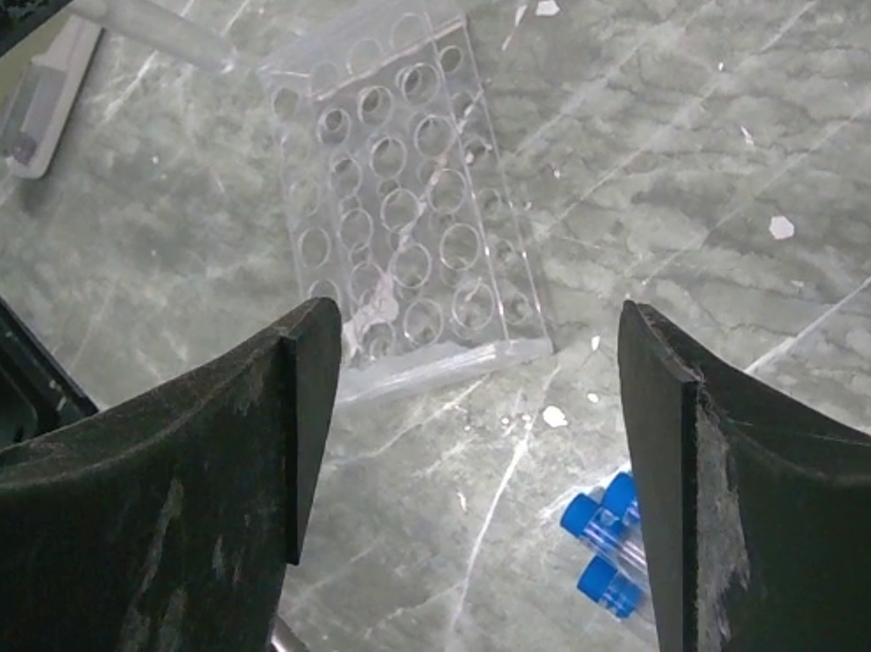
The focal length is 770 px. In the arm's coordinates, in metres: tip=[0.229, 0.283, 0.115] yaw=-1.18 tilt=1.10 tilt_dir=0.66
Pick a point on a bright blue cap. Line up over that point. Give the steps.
Bright blue cap: pixel (606, 586)
Going straight down, the gripper lands at: (648, 333)
Gap right in the image ≈ -0.014 m
Gap up in the image ≈ -0.075 m
Image right, in the arm's axes = (cos(yaw), sin(yaw)) = (cos(-1.18), sin(-1.18)) = (0.381, -0.925)
Image up, in the arm's axes = (-sin(yaw), cos(yaw)) = (0.925, 0.381)
Move = gap right × image right + gap up × image up = -0.014 × (0.381, -0.925) + (-0.075) × (0.925, 0.381) = (-0.075, -0.016) m
Target = tip + move = (0.229, 0.283) + (-0.075, -0.016) = (0.154, 0.267) m
Length of the move = √((-0.075)² + (-0.016)²) = 0.077 m
Lined up before moving (within 0.02 m)? 0.077 ≥ 0.02, so no
